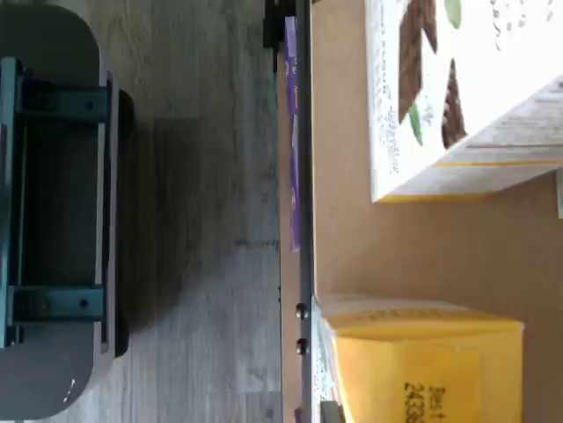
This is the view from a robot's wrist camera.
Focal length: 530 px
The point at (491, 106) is 0.146 metres above the shelf.
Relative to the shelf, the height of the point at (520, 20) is 0.164 metres.
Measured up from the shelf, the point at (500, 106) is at 0.150 metres.
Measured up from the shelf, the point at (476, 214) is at 0.000 metres.
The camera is 0.264 metres above the shelf.
